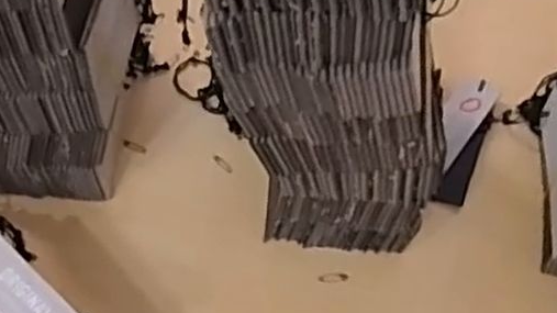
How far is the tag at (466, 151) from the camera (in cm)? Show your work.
Endpoints: (478, 80), (452, 207)
Real size ≈ 9.9 cm
Size in pixels = √((478 - 452)² + (207 - 80)²) = 130 px
Focal length ≈ 780 px
Depth = focal length × real size / size in pixels = 780 × 9.9 / 130 = 59.4 cm
